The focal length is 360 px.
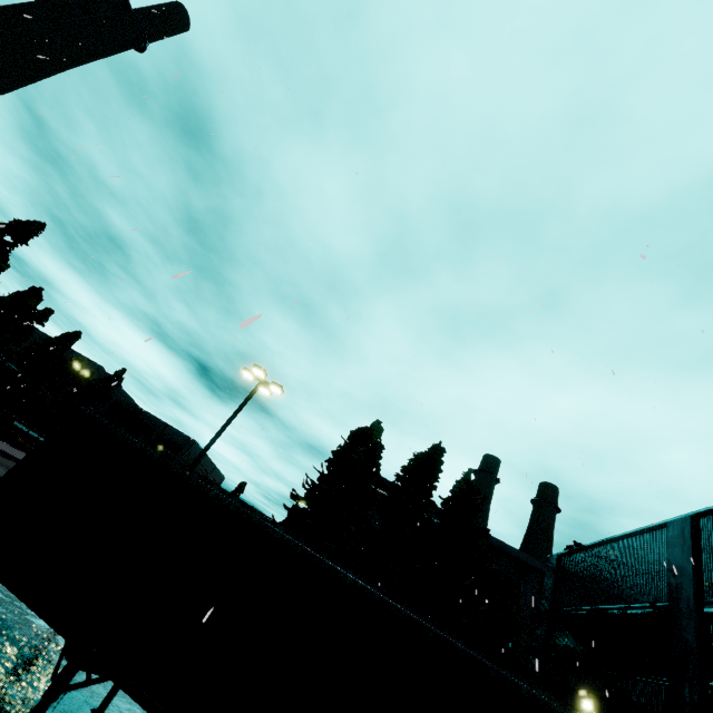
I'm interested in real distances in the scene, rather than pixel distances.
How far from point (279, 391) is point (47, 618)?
13489mm

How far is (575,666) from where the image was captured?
12.8 meters

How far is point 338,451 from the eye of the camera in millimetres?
26531

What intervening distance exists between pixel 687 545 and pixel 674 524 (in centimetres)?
90

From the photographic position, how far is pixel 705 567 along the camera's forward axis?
9648 millimetres

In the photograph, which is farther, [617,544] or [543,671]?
[543,671]

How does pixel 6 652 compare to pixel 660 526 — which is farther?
pixel 660 526

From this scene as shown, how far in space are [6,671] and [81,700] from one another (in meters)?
1.33

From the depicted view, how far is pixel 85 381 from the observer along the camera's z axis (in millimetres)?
56781

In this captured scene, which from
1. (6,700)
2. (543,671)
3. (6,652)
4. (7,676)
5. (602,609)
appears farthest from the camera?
(543,671)

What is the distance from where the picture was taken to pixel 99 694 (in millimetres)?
6582

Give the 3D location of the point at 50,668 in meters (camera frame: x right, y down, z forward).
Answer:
(-5.48, 5.59, 6.38)

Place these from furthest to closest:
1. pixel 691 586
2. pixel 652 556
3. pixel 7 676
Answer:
pixel 652 556, pixel 691 586, pixel 7 676

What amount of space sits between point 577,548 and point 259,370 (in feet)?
54.2

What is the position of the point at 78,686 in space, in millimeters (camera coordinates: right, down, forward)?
(-4020, 4778, 5156)

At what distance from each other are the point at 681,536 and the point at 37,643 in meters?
16.2

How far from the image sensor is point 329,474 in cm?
2498

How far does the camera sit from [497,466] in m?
47.1

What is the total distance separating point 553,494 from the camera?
45000 millimetres

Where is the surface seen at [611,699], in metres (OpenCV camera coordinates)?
(7.43, 9.99, 10.40)

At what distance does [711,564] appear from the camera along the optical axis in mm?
9531

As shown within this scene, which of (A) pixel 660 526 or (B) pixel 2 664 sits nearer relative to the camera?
(B) pixel 2 664

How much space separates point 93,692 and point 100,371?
73.9 meters
